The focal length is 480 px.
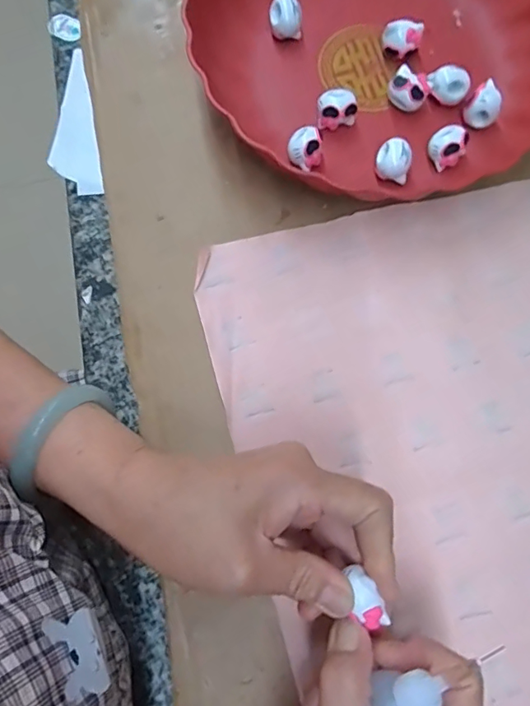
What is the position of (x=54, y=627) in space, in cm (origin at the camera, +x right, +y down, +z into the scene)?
(-8.2, 10.7, 18.9)

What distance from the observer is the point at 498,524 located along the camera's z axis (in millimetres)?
280

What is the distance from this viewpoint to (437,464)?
0.941ft

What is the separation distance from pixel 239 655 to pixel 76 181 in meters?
0.311

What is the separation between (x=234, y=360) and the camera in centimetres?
29.8

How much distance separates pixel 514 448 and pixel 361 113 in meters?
0.242

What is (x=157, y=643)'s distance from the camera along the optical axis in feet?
0.892

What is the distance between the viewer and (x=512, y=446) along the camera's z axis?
11.36 inches

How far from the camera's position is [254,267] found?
31.2 cm

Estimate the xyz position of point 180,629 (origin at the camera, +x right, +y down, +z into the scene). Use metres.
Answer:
(-0.047, 0.153, 0.268)

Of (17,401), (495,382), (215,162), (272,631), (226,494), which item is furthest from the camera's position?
(215,162)

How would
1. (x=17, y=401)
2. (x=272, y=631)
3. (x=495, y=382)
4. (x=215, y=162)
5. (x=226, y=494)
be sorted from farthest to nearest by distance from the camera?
(x=215, y=162) → (x=495, y=382) → (x=272, y=631) → (x=17, y=401) → (x=226, y=494)

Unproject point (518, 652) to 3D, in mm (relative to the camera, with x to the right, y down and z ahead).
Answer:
(139, 164, 265)

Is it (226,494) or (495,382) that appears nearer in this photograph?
(226,494)

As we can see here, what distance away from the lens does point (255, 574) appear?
0.651 ft

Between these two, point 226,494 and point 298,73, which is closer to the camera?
point 226,494

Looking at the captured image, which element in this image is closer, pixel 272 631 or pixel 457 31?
pixel 272 631

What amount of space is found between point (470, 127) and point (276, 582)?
1.017ft

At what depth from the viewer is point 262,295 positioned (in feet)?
1.011

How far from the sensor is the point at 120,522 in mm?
212

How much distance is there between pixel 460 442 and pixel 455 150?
0.607ft

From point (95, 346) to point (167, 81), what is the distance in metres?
0.191

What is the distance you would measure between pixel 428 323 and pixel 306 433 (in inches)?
4.05
